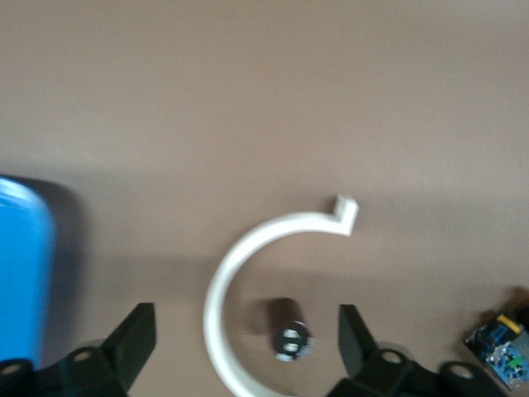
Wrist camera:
[request] From where the fingers are now, what move reaches the spot @ column 289, row 330? Give all three directions.
[reply] 2.5cm to the right, 2.6cm down, 4.4cm forward
[request] Quick one: fingertip distance to the white curved clip @ column 216, row 291?
[reply] About 7.6cm
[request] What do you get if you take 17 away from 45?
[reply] 28
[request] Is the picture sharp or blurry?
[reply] It looks rather soft and blurry overall.
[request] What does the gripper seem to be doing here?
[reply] It seems to be hovering over a few small items, perhaps about to pick one up.
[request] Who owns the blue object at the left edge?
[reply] Can't tell from the photo.
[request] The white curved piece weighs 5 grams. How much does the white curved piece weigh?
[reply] It weighs 5 grams.
